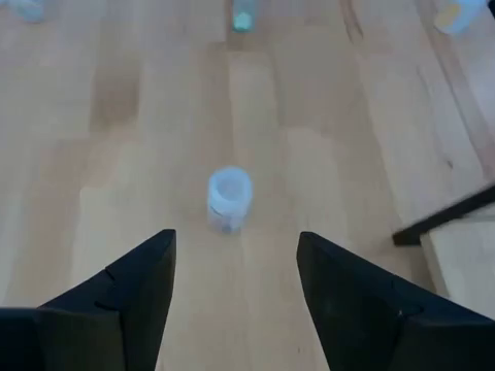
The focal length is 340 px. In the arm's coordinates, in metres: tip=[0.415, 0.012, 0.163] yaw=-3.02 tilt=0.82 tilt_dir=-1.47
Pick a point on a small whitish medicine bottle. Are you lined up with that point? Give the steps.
Small whitish medicine bottle: pixel (231, 186)
Spot straight below the gripper: (216, 311)
Gap right in the picture ≈ 0.009 m
Gap up in the picture ≈ 0.079 m
Picture right, in the arm's axes = (cos(yaw), sin(yaw)) = (cos(-3.02), sin(-3.02)) = (-0.993, -0.121)
Picture up, in the arm's axes = (-sin(yaw), cos(yaw)) = (0.121, -0.993)
Move = gap right × picture right + gap up × picture up = 0.009 × (-0.993, -0.121) + 0.079 × (0.121, -0.993) = (0.001, -0.080) m
Target = tip + move = (0.415, 0.012) + (0.001, -0.080) = (0.416, -0.068) m
Distance to move = √(0.001² + (-0.080)²) = 0.080 m
Lined up (within 0.02 m)? 0.080 ≥ 0.02, so no
